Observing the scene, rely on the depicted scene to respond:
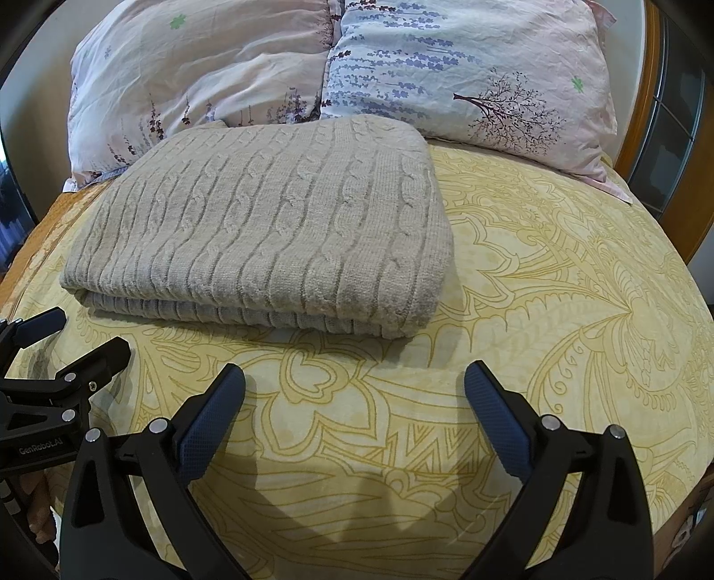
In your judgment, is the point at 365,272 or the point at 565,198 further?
the point at 565,198

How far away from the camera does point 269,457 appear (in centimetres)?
9.0

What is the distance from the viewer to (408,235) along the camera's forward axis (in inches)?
4.22

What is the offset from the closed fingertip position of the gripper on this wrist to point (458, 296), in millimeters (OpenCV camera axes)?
(53, -33, 11)

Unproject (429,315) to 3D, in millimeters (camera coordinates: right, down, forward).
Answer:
(26, 9, 94)

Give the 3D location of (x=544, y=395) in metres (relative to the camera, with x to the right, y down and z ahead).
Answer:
(0.090, 0.050, 0.103)

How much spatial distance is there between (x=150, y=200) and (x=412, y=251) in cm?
15.4

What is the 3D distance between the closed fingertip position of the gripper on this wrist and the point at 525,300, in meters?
0.102

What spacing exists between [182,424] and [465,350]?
0.119 metres

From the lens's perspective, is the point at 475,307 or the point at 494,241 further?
the point at 494,241

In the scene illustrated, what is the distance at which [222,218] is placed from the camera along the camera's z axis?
12.4cm

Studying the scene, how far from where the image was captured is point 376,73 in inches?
9.14

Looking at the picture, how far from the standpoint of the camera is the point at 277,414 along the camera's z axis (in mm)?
102

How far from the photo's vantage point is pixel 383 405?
10.5 cm

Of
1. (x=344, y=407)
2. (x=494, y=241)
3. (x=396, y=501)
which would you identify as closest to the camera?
(x=396, y=501)

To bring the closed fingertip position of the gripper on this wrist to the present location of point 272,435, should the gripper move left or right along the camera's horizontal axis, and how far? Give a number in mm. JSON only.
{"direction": "left", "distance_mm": 35}

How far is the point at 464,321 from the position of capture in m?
0.131

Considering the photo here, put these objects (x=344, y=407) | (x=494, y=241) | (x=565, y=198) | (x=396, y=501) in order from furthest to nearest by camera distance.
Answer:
(x=565, y=198) → (x=494, y=241) → (x=344, y=407) → (x=396, y=501)

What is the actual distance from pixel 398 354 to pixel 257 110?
0.319m

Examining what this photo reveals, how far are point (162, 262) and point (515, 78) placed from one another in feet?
1.175

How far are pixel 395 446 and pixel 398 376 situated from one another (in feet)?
0.101

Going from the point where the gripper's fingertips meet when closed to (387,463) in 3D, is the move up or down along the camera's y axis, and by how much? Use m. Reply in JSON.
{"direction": "down", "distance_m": 0.030}

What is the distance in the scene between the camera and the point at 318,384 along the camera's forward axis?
4.40 inches

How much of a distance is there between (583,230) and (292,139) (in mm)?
261

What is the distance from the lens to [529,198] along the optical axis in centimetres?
21.5

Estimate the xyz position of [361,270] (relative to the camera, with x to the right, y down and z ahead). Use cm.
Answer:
(0.2, -0.7, 9.5)

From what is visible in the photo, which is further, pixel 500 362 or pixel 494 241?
pixel 494 241
